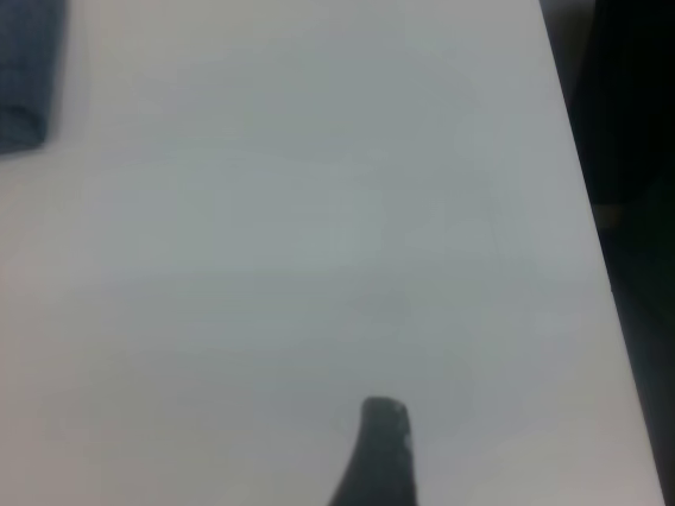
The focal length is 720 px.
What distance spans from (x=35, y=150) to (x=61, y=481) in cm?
24.7

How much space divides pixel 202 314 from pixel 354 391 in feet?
0.35

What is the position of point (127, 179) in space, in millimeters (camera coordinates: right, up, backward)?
(-148, 52, -510)

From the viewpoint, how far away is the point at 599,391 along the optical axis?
431mm

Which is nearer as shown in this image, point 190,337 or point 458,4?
point 190,337

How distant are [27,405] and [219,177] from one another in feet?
0.64

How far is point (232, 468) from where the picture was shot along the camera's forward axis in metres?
0.40

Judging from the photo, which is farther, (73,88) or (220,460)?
(73,88)

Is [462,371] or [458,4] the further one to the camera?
[458,4]

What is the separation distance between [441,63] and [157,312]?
11.64 inches

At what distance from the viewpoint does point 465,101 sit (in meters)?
0.55

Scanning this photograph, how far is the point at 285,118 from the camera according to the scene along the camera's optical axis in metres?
0.54

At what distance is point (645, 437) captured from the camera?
1.370 feet

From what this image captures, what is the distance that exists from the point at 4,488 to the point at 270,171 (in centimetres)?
25.9

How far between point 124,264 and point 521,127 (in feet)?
0.98

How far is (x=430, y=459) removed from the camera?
1.339 feet

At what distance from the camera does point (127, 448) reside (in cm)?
40.8

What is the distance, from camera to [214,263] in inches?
18.61

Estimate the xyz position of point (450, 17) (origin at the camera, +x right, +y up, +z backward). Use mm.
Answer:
(94, 195, -603)

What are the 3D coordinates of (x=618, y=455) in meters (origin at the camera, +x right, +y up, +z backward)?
(0.157, -0.113, -0.411)

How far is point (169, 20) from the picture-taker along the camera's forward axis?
603mm
